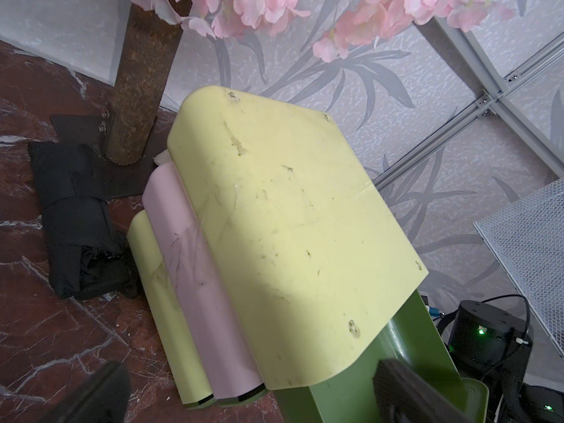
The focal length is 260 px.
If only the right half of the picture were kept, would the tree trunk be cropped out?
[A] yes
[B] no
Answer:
[A]
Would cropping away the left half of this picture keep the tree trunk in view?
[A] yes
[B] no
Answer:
[B]
